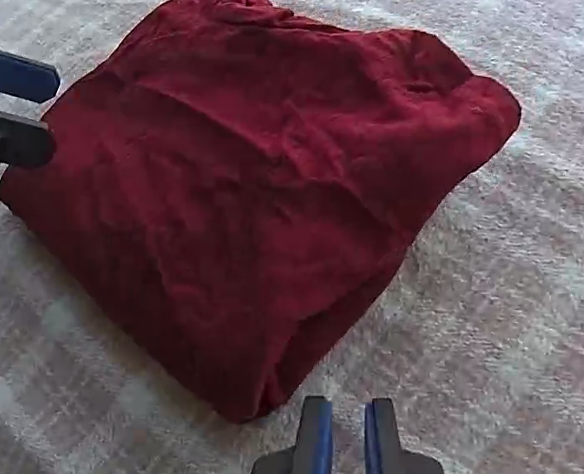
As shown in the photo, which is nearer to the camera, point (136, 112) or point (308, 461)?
point (308, 461)

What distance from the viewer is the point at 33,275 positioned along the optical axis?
0.626 feet

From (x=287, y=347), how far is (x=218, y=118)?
0.077 m

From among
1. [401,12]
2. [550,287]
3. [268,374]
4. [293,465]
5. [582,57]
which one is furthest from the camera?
[401,12]

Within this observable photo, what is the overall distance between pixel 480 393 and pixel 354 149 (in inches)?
3.21

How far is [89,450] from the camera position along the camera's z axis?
0.499ft

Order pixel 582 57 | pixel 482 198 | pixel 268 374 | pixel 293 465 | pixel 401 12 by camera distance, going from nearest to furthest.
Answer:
1. pixel 293 465
2. pixel 268 374
3. pixel 482 198
4. pixel 582 57
5. pixel 401 12

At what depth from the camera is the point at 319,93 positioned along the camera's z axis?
0.162m

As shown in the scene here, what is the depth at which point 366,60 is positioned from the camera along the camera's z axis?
0.160 m

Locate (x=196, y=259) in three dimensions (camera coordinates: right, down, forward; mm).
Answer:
(-27, 6, 143)

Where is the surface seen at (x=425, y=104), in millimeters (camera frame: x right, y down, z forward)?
(40, -41, 149)

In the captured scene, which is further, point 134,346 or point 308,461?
point 134,346

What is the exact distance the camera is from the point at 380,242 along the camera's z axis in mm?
139

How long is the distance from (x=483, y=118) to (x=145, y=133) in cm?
11.4

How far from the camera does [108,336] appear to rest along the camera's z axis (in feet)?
0.563

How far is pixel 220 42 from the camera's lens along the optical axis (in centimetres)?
18.1

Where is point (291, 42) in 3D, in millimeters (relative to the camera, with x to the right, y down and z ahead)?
(-1, -68, 169)

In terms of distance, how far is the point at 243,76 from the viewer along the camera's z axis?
0.567ft

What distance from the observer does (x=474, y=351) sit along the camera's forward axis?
0.147 metres

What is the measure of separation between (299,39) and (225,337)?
10.3cm

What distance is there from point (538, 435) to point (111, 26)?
11.45 inches

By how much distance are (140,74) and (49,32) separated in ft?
0.478

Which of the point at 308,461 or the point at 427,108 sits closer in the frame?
the point at 308,461
